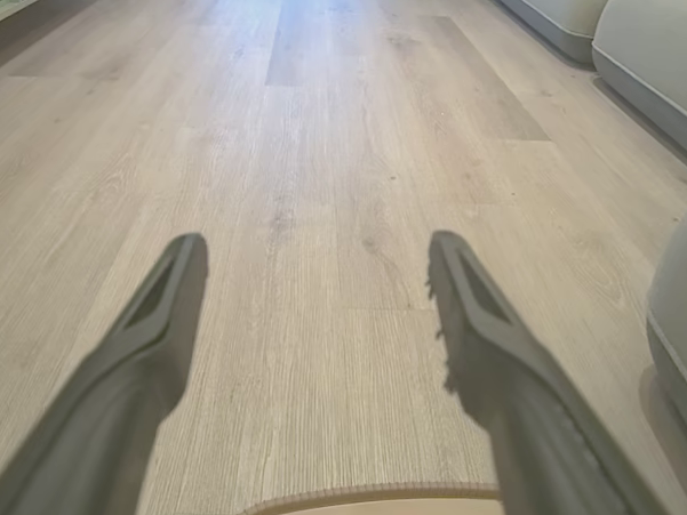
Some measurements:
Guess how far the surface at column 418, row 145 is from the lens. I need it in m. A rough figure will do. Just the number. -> 1.3
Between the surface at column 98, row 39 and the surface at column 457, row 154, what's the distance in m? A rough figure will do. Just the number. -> 1.3
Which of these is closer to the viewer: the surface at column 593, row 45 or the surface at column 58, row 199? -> surface at column 58, row 199
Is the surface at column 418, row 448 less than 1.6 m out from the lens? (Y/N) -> Y
